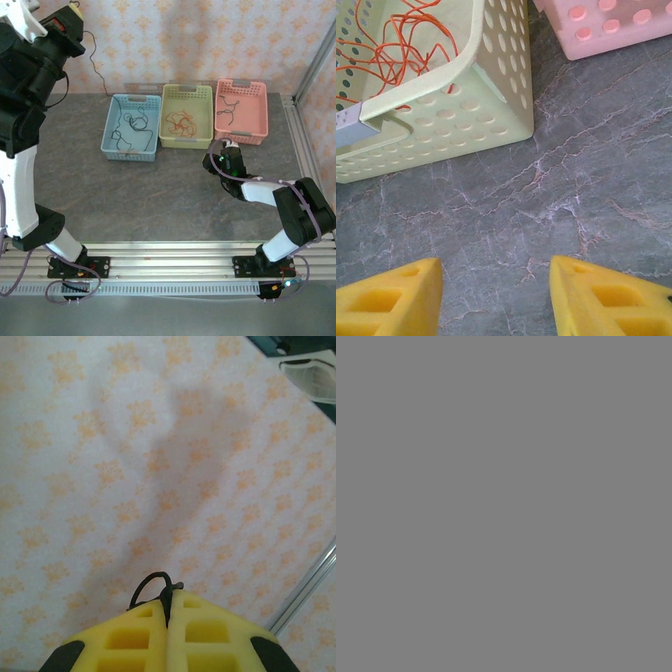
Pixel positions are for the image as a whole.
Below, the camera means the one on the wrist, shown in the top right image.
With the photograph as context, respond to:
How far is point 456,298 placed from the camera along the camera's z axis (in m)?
0.160

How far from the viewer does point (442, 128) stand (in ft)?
0.509

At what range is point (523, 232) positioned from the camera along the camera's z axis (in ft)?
0.510

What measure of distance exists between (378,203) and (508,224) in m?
0.121

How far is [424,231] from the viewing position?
188 millimetres

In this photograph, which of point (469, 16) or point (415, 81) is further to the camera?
point (469, 16)

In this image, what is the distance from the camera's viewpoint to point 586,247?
0.138m

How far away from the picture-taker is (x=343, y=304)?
63 mm

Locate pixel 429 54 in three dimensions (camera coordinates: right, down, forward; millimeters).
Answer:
(-71, -108, 255)

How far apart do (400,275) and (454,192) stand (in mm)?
113

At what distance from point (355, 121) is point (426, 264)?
7.8cm

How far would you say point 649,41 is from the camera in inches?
6.32

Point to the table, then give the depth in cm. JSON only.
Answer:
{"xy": [602, 161], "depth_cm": 14.9}

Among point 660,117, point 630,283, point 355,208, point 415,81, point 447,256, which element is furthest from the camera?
point 355,208

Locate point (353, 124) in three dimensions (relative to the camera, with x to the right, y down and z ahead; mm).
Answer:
(-70, -20, 124)

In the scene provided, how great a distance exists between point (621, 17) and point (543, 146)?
79 mm

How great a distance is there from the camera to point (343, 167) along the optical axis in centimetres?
20.6

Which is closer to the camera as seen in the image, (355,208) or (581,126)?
(581,126)
